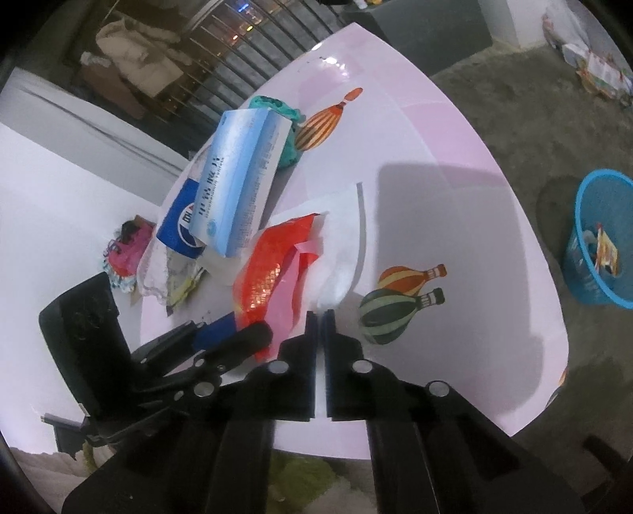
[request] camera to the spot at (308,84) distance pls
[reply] ~11.4 inches
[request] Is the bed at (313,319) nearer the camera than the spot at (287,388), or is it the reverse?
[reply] not visible
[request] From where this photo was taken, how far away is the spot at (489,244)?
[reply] ~4.4 inches
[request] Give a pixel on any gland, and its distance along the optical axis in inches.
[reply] can't see any gland
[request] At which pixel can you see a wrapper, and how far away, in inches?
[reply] (273,257), 6.0 inches
